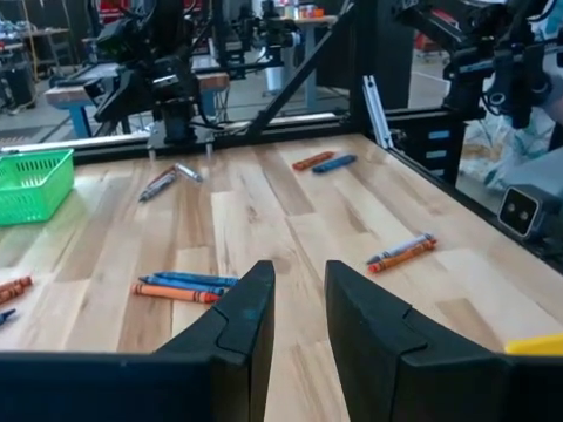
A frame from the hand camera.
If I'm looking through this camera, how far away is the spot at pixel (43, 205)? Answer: 49.2 cm
